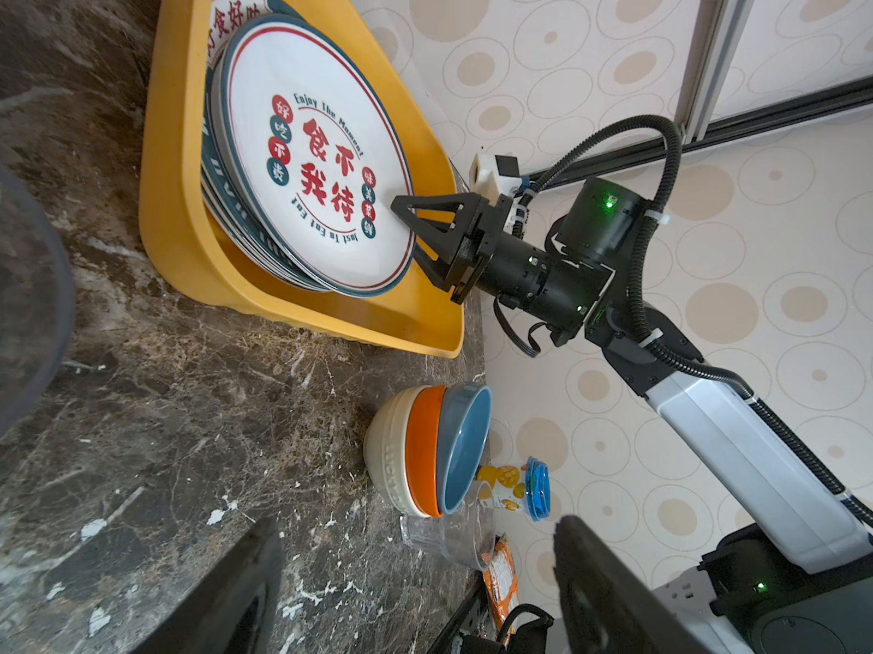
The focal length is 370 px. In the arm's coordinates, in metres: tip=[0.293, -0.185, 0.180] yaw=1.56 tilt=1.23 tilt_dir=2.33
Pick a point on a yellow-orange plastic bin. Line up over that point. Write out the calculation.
Yellow-orange plastic bin: at (412, 319)
Where the gripper would land: (72, 493)
Offset right in the picture ~ 0.317 m
Offset up in the picture ~ 0.153 m
Picture right, in the arm's axes = (cos(yaw), sin(yaw)) = (cos(1.56), sin(1.56)) = (0.011, 1.000)
Picture up, in the arm's axes = (-sin(yaw), cos(yaw)) = (-1.000, 0.011)
Move = offset right * picture right + offset up * picture up = 0.317 * (0.011, 1.000) + 0.153 * (-1.000, 0.011) = (-0.150, 0.319) m
Target = tip + move = (0.293, -0.185) + (-0.150, 0.319) = (0.143, 0.134) m
Length of the move = sqrt((-0.150)**2 + 0.319**2) = 0.353 m
Lined up before the move (within 0.02 m)? 0.353 >= 0.02, so no
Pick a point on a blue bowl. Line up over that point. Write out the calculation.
Blue bowl: at (466, 407)
Where the gripper would land: (72, 493)
Offset right in the picture ~ 0.213 m
Offset up in the picture ~ 0.041 m
Picture right, in the arm's axes = (cos(yaw), sin(yaw)) = (cos(1.56), sin(1.56)) = (0.011, 1.000)
Picture up, in the arm's axes = (-sin(yaw), cos(yaw)) = (-1.000, 0.011)
Move = offset right * picture right + offset up * picture up = 0.213 * (0.011, 1.000) + 0.041 * (-1.000, 0.011) = (-0.039, 0.213) m
Target = tip + move = (0.293, -0.185) + (-0.039, 0.213) = (0.254, 0.028) m
Length of the move = sqrt((-0.039)**2 + 0.213**2) = 0.217 m
Lined up before the move (within 0.02 m)? 0.217 >= 0.02, so no
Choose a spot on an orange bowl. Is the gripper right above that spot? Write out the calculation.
Orange bowl: at (423, 425)
Where the gripper would land: (72, 493)
Offset right in the picture ~ 0.202 m
Offset up in the picture ~ 0.027 m
Picture right, in the arm's axes = (cos(yaw), sin(yaw)) = (cos(1.56), sin(1.56)) = (0.011, 1.000)
Picture up, in the arm's axes = (-sin(yaw), cos(yaw)) = (-1.000, 0.011)
Move = offset right * picture right + offset up * picture up = 0.202 * (0.011, 1.000) + 0.027 * (-1.000, 0.011) = (-0.025, 0.202) m
Target = tip + move = (0.293, -0.185) + (-0.025, 0.202) = (0.268, 0.017) m
Length of the move = sqrt((-0.025)**2 + 0.202**2) = 0.204 m
Lined up (within 0.02 m)? 0.204 >= 0.02, so no
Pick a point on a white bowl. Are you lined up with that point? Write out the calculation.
White bowl: at (386, 434)
Where the gripper would land: (72, 493)
Offset right in the picture ~ 0.200 m
Offset up in the picture ~ 0.020 m
Picture right, in the arm's axes = (cos(yaw), sin(yaw)) = (cos(1.56), sin(1.56)) = (0.011, 1.000)
Picture up, in the arm's axes = (-sin(yaw), cos(yaw)) = (-1.000, 0.011)
Move = offset right * picture right + offset up * picture up = 0.200 * (0.011, 1.000) + 0.020 * (-1.000, 0.011) = (-0.018, 0.200) m
Target = tip + move = (0.293, -0.185) + (-0.018, 0.200) = (0.275, 0.015) m
Length of the move = sqrt((-0.018)**2 + 0.200**2) = 0.201 m
Lined up (within 0.02 m)? 0.201 >= 0.02, so no
